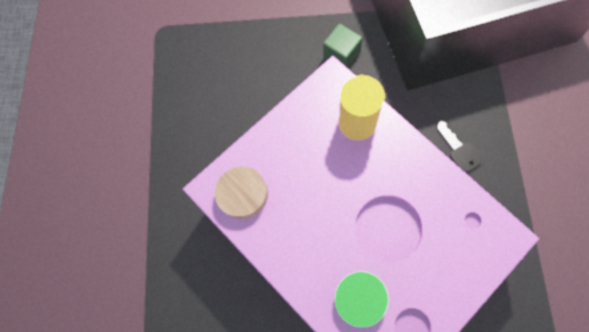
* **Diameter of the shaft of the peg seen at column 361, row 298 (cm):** 3.1
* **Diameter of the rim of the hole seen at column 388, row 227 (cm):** 4.3
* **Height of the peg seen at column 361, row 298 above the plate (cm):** 0.9
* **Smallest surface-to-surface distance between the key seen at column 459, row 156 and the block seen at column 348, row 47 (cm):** 9.1
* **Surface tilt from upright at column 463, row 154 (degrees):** 89
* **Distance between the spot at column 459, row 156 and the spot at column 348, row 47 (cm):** 12.6
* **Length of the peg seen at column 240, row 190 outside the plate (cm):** 1.0
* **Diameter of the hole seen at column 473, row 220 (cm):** 1.1
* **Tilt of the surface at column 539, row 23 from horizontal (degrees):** 90
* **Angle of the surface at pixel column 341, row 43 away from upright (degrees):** 89
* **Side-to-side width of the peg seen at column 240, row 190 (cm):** 3.2
